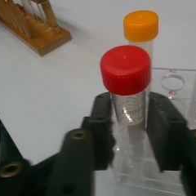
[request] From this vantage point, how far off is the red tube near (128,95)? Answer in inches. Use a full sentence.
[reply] The red tube near (128,95) sits 3 inches from the camera.
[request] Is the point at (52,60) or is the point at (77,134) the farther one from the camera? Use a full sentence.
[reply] Of the two, the point at (52,60) and the point at (77,134), the farther is the point at (52,60).
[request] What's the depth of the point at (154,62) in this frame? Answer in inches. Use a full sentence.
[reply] The point at (154,62) sits 10 inches from the camera.
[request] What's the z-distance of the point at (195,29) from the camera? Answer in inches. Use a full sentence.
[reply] Relative to the camera, the point at (195,29) sits at a depth of 11 inches.
